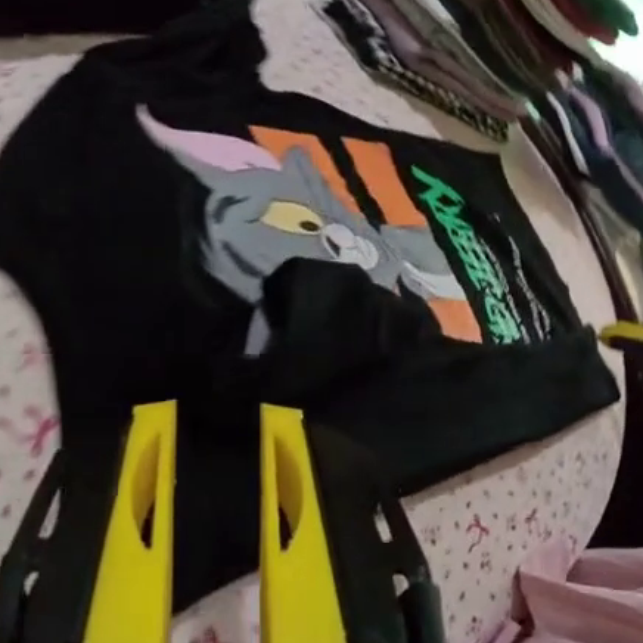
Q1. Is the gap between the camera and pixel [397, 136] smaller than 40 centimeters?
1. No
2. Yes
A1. 1.

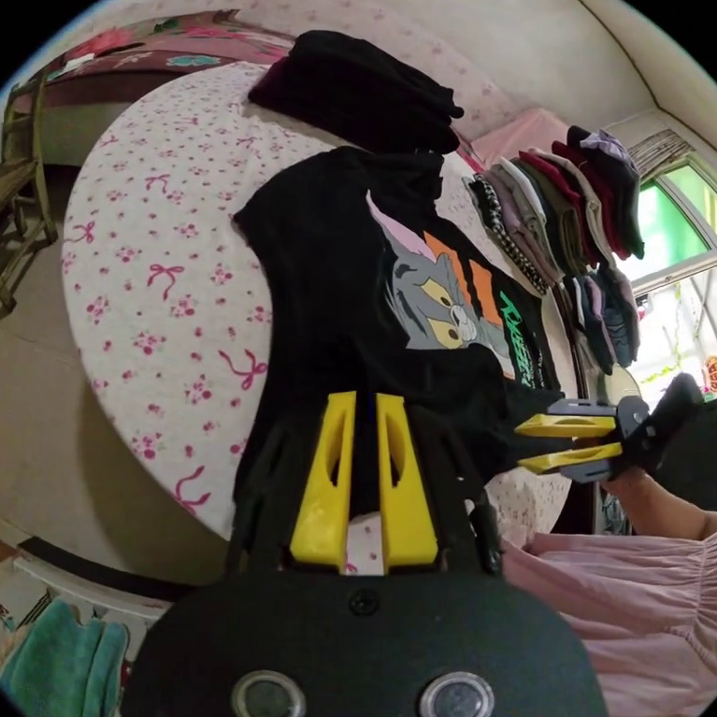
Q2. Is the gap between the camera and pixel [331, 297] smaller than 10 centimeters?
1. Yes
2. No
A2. 2.

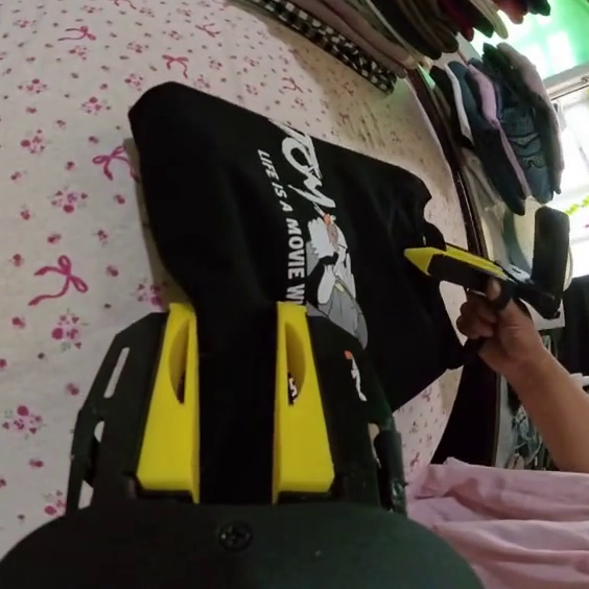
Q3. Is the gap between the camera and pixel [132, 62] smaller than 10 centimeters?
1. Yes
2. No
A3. 2.

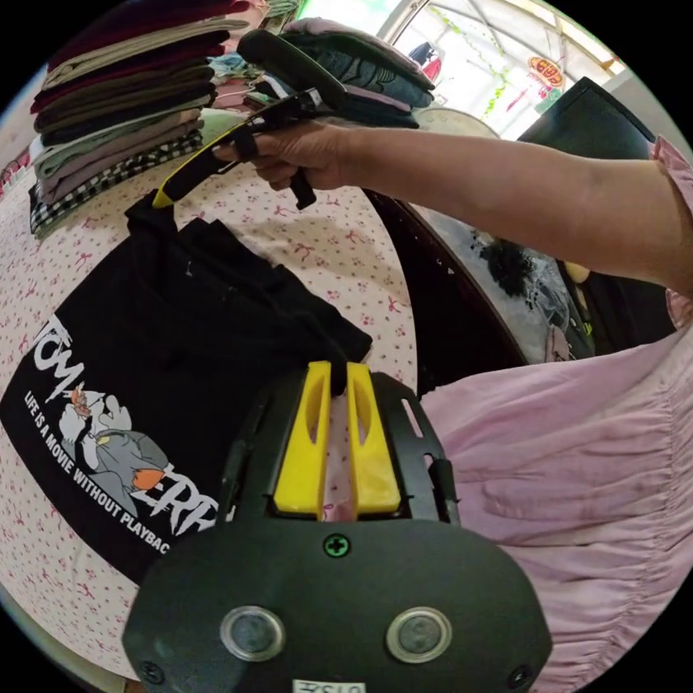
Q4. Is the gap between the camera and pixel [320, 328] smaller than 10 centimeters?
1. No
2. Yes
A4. 1.

